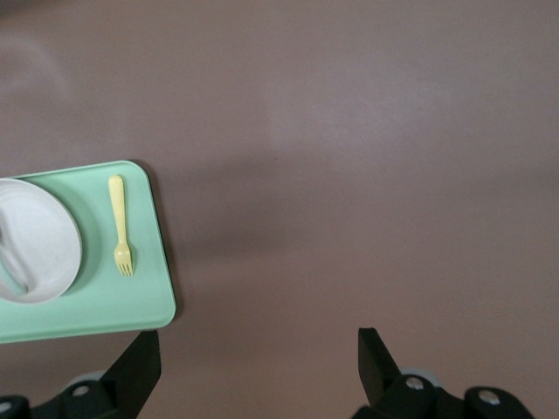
**Estimate how far from the lens point (480, 233) is. Use inches. Digits only.**
18.9

**For this image, determine the depth of point (444, 21). Use inches. Digits only.**
16.9

**What distance separates point (121, 312) from the camera in inches? Digits only.**
21.3

**Estimate the camera's range to point (297, 172). Use inches. Digits only.**
19.0

**How distant is point (444, 21) from point (121, 312) in inches? Digits only.**
24.8

**What's the depth of point (540, 175) in this frame in inches? Digits only.**
18.1

**Depth to point (155, 255), please. Use inches. Digits only.**
20.5

**Give the depth of point (228, 300) relative to the camera. Use inches. Digits only.**
20.8

